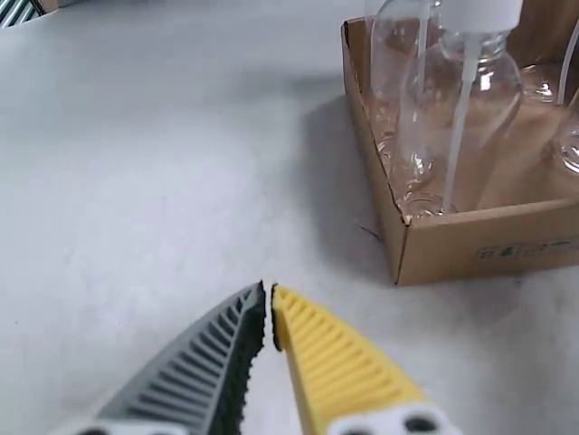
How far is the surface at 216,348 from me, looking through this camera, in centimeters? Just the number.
9.8
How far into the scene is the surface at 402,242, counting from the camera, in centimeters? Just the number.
17.0
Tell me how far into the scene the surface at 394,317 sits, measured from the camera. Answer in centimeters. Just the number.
19.0
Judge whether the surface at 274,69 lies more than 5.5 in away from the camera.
Yes
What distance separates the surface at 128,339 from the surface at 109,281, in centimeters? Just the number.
3.7
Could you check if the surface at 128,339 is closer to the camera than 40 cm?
Yes
